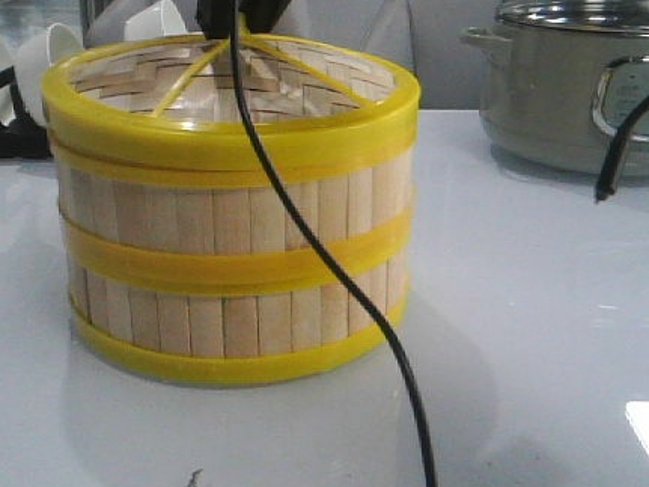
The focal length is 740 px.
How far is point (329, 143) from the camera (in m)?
0.361
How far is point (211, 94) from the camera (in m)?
0.378
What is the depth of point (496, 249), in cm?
56.8
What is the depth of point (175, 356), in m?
0.397
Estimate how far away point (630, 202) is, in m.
0.660
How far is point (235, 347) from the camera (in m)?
0.391
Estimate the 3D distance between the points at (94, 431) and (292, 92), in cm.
20.0
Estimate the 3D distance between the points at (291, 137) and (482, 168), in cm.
44.2
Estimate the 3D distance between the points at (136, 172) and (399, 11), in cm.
83.2
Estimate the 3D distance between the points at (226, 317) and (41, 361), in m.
0.124
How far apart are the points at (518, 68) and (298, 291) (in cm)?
41.9
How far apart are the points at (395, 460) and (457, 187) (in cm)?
39.4
